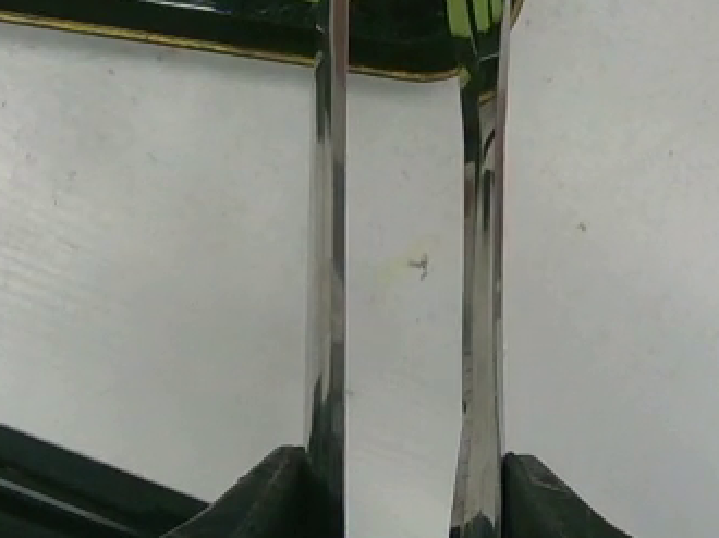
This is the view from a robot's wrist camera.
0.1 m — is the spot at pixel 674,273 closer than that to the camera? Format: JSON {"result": false}
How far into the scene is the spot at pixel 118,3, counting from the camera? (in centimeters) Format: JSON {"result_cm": 24.5}
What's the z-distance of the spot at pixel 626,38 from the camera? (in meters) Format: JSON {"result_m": 0.289}
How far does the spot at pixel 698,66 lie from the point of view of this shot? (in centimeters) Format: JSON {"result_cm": 29.8}
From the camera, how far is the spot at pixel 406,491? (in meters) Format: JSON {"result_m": 0.311}
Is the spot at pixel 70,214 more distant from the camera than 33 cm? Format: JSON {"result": false}
